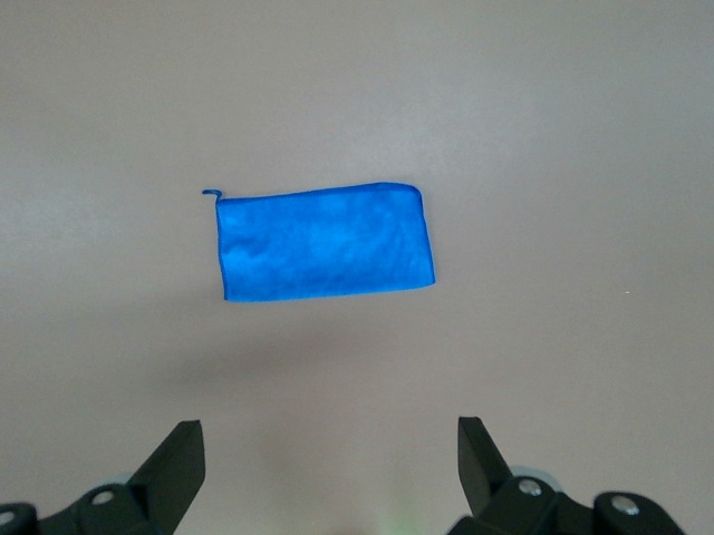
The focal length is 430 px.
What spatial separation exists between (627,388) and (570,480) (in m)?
0.167

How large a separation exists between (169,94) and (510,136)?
487 millimetres

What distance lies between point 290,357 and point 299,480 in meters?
0.197

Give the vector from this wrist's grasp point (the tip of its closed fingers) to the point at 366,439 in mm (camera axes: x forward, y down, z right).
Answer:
(496, 202, 21)

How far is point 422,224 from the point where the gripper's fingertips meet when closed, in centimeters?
46.1

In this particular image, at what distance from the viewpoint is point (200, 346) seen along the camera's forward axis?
643 millimetres

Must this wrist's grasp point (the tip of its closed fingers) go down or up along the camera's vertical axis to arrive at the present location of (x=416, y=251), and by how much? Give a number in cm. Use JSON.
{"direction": "up", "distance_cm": 8.5}

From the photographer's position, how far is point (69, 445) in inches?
25.49

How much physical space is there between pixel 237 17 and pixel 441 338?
1.777 feet

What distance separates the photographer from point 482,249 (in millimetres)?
628

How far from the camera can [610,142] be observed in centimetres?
61.3

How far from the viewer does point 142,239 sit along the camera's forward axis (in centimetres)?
62.8

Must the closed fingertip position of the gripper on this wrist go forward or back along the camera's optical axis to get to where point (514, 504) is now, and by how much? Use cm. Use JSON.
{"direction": "back", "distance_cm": 6.5}

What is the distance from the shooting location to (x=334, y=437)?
661 millimetres

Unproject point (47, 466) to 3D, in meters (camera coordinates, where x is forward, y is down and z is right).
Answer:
(0.648, 0.299, -0.473)

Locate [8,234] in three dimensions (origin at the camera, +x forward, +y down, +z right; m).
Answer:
(0.618, -0.050, -0.508)

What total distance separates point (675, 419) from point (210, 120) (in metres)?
0.828

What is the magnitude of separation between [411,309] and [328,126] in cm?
28.9

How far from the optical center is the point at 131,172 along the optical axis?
61.6 cm

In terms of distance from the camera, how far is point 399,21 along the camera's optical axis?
597 mm

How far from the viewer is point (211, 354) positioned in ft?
2.113

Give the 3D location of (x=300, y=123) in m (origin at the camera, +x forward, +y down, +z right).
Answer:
(0.614, -0.208, -0.084)
